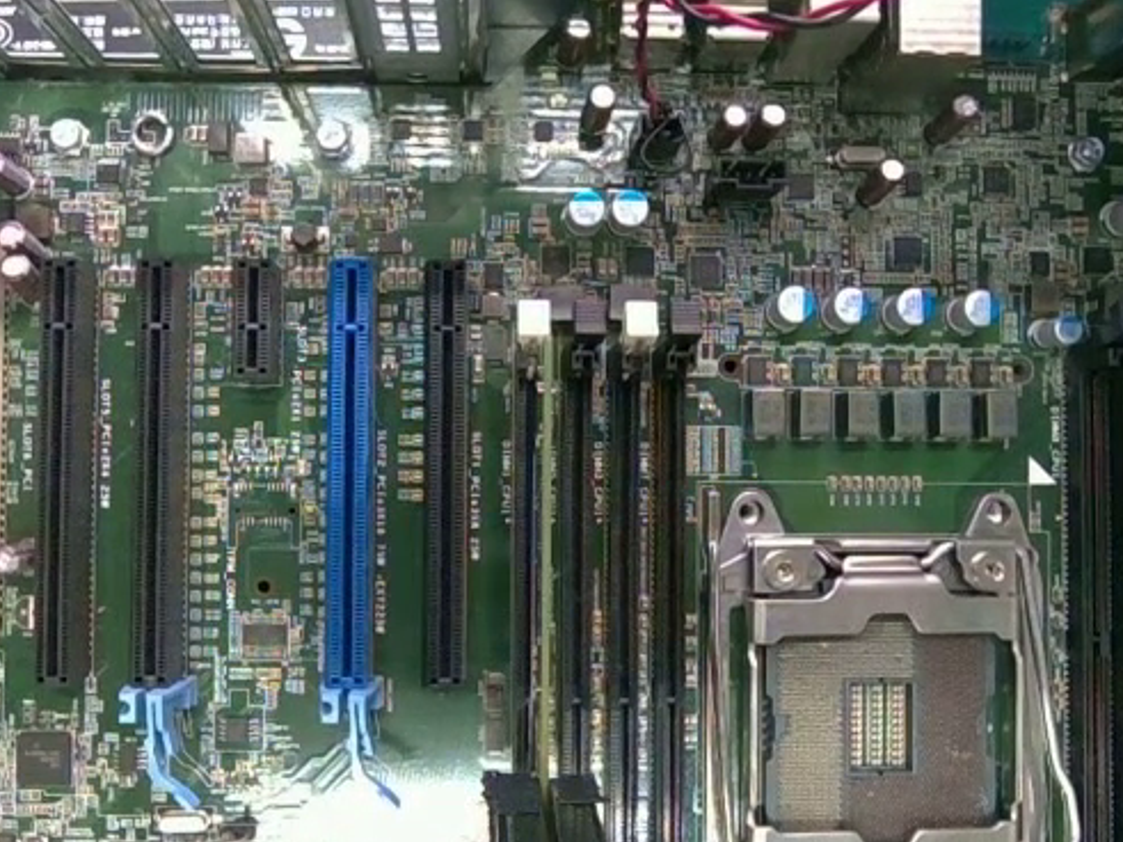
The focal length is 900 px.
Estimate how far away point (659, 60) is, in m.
0.200
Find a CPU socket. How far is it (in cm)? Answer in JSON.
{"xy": [883, 767], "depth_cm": 19.8}
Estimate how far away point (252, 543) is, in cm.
19.9
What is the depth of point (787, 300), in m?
0.197
